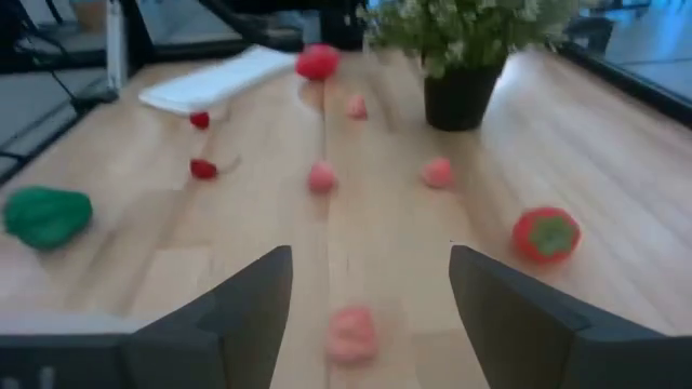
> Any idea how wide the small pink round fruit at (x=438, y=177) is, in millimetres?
Roughly 25 mm.
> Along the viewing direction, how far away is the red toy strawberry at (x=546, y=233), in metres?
Roughly 0.225 m.
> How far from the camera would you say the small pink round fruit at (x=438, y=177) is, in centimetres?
Roughly 31.1 cm.
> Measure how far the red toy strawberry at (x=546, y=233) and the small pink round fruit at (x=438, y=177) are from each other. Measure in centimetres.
Roughly 10.6 cm.
